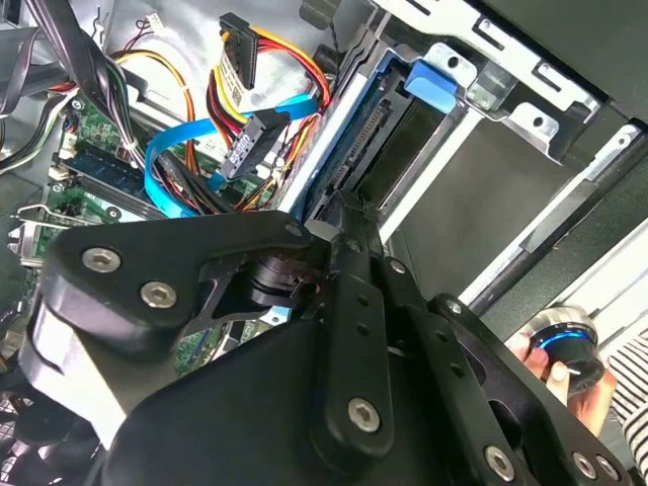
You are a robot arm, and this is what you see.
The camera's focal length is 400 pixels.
[request] I'd like the distance from the camera to the round knob @ (562, 339). Tell me briefly.
[reply] It's roughly 36.0 cm from the lens.
[request] Check if pixel (429, 420) is closer to camera than pixel (597, 248).
[reply] Yes.
[request] depth of pixel (118, 24)
Tell me briefly.
[reply] 25.6 cm from the camera.
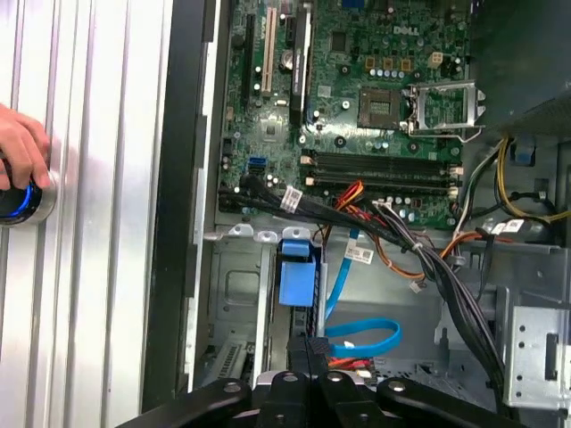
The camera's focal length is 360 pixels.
[request] I'd like the distance from the camera to the disk @ (297, 272). Tell me briefly.
[reply] It's roughly 21.9 cm from the lens.
[request] Check if pixel (312, 383) is closer to camera than pixel (326, 27).
[reply] Yes.
[request] depth of the motherboard @ (358, 98)
Tell me briefly.
[reply] 36.4 cm from the camera.
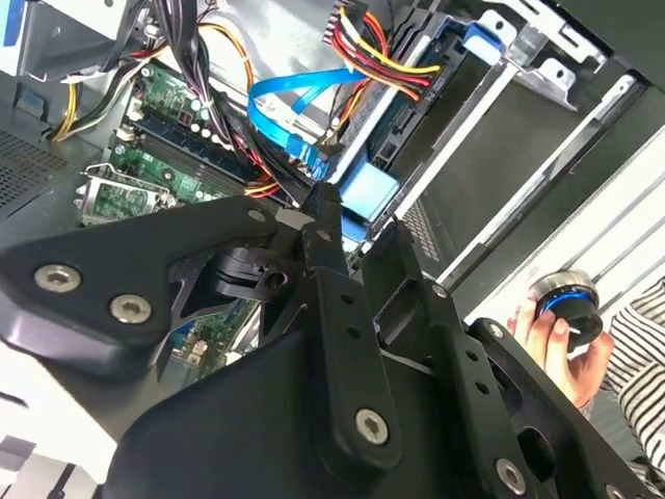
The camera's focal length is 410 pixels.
[request] I'd like the distance from the camera to pixel (505, 45). Tell me briefly.
[reply] It's roughly 17.4 cm from the lens.
[request] Check if pixel (497, 243) is closer to camera than pixel (649, 424).
[reply] Yes.
[request] depth of pixel (387, 17)
Tell me briefly.
[reply] 30.0 cm from the camera.
